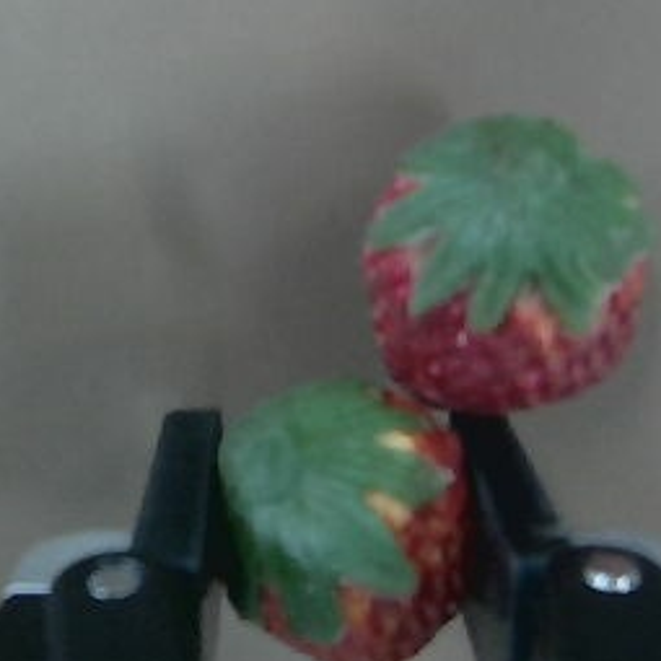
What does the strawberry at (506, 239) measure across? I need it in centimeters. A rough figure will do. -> 3
